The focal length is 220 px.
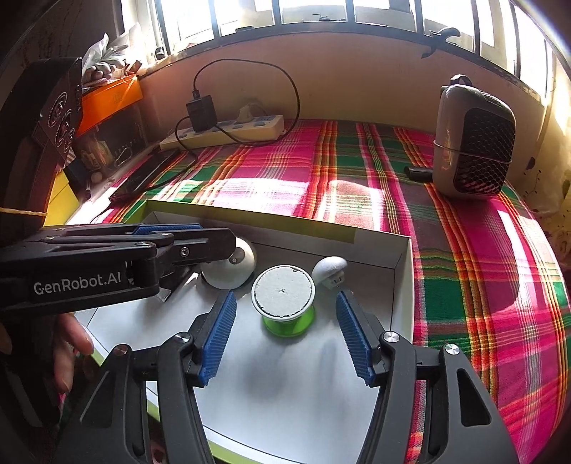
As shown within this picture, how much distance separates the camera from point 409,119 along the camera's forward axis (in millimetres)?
349

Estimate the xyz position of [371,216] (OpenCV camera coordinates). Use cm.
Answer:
(8.3, -2.2, 19.4)

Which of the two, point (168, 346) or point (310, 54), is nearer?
point (168, 346)

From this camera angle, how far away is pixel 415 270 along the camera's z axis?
149 millimetres

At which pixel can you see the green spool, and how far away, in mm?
(284, 303), 109 mm

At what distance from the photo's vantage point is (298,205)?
0.213 metres

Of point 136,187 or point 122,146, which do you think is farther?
point 122,146

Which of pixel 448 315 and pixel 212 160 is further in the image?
pixel 212 160

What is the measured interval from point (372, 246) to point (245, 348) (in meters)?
0.106

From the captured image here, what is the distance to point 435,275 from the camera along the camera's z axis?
141 millimetres

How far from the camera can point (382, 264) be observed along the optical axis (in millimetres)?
148

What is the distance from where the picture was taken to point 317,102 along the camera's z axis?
383 mm

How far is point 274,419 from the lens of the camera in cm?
9.2

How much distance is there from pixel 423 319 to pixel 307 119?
0.429 meters

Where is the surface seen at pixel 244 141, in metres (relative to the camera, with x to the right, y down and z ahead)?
(-0.067, -0.168, 0.346)

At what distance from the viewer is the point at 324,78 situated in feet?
1.116

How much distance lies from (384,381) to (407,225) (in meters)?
0.159

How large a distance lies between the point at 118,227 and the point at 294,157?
234 mm
